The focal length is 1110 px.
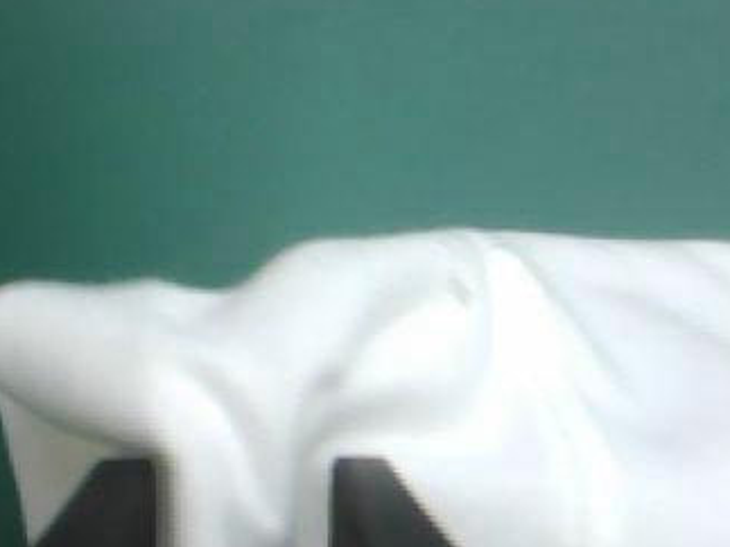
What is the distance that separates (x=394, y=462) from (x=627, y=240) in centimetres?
10.0

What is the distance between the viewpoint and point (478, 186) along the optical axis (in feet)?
0.791

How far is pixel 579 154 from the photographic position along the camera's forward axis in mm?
245

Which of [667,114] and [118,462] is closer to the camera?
[118,462]

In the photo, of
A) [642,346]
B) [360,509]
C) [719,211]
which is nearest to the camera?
[360,509]

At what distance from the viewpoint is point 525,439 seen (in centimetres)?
16.8

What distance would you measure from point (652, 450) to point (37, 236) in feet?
0.431

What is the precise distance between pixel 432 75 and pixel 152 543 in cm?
16.1

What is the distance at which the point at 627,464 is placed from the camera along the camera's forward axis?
0.576ft

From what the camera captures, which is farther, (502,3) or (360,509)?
(502,3)

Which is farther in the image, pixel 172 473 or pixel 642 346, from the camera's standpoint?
pixel 642 346

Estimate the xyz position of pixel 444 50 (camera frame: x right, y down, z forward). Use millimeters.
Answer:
(17, -50, 252)

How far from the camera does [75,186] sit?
9.38 inches

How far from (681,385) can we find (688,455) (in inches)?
0.50

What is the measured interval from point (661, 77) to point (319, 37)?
0.245 ft

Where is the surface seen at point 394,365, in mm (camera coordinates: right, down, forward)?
(4, 13, 157)

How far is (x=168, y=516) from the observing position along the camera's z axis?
0.114 metres

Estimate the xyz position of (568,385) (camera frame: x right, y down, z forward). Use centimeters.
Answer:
(3.1, 1.7, 17.9)

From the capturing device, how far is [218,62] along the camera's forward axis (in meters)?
0.250

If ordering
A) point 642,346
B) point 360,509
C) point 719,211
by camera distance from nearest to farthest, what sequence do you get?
point 360,509, point 642,346, point 719,211

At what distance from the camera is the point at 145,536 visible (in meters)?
0.104

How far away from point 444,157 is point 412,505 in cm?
14.6

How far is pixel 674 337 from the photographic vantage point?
194mm
